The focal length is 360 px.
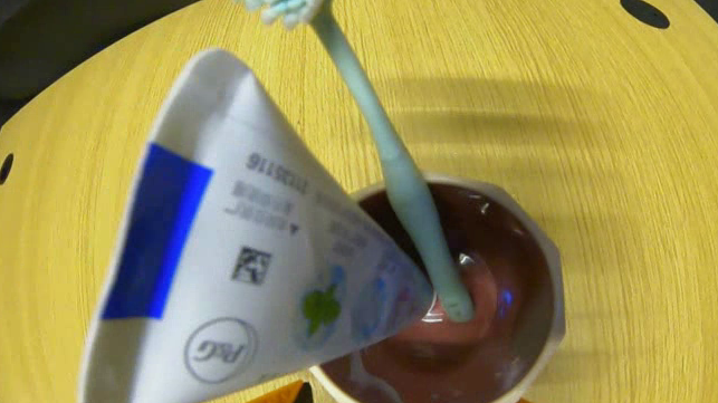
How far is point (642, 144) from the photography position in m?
0.24

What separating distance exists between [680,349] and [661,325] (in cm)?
4.5

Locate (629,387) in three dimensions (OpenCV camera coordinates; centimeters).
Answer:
(23.2, 17.5, 20.0)

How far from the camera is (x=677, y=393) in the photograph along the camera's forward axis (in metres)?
0.18

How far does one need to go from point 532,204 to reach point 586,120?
0.10 metres

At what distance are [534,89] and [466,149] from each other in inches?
3.44

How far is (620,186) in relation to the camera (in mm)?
238

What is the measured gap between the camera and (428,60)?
276 millimetres

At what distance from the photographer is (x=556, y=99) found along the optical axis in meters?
0.26

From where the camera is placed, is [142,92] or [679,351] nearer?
[679,351]

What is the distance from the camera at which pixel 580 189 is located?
0.807ft

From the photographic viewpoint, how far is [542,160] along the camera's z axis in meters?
0.26

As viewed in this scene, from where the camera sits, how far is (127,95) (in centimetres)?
32.1

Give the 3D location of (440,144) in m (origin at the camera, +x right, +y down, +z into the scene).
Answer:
(0.062, -0.051, 0.269)

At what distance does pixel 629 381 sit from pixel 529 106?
282 mm

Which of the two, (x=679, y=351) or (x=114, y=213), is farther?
(x=114, y=213)

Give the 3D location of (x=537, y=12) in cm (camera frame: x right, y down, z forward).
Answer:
(16.2, -21.5, 26.8)

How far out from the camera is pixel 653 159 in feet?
0.77

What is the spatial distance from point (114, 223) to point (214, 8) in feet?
0.92

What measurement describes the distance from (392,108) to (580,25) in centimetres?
21.7

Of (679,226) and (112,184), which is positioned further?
(112,184)
